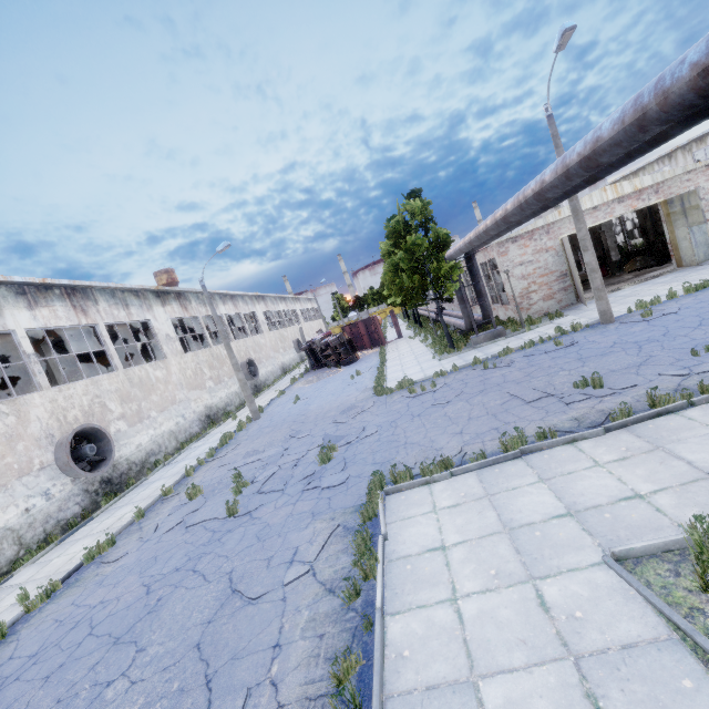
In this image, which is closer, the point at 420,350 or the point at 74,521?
the point at 74,521

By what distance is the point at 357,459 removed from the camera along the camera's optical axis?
1030 cm

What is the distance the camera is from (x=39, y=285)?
15.6 metres

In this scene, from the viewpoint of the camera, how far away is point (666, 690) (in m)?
3.07

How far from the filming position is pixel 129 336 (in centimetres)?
3812

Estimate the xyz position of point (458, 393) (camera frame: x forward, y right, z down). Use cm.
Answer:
(1259, 368, 140)

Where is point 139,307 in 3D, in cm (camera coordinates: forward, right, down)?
(2147, -1305, -285)

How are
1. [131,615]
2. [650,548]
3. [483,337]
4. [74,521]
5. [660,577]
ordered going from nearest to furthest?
[660,577] → [650,548] → [131,615] → [74,521] → [483,337]

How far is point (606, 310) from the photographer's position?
14.4 metres

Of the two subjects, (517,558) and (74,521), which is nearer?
(517,558)

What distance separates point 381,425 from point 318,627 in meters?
7.60

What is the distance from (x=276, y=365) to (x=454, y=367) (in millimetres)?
27973

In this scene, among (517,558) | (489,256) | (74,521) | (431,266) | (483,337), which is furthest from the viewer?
(489,256)

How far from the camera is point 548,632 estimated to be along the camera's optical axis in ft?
12.7

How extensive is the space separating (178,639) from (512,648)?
517 cm

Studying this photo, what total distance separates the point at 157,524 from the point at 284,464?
4027 mm

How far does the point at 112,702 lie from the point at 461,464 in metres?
6.87

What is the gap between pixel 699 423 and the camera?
6.37 m

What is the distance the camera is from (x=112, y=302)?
64.0 feet

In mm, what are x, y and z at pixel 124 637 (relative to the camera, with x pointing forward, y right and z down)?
(6305, -4088, 5034)

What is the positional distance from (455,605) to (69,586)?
9.96m

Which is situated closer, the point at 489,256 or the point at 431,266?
the point at 431,266

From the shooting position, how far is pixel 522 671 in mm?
3578
